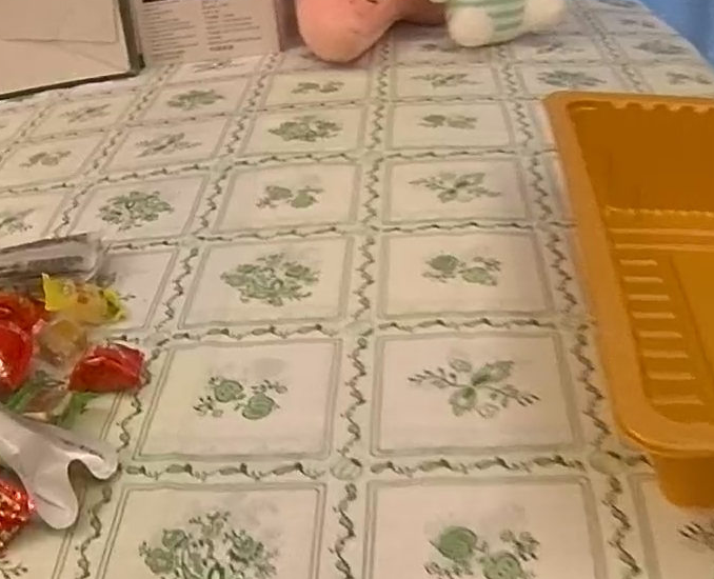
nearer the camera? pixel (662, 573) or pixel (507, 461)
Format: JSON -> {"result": "pixel (662, 573)"}
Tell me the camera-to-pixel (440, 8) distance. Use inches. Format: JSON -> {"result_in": 28.8}
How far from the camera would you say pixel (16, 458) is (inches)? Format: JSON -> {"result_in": 11.6}
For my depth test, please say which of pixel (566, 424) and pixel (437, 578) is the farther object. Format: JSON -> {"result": "pixel (566, 424)"}
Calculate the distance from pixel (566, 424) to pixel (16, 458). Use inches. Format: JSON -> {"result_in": 8.9}
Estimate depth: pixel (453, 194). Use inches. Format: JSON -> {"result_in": 18.5}
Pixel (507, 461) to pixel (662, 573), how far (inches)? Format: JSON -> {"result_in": 3.0}
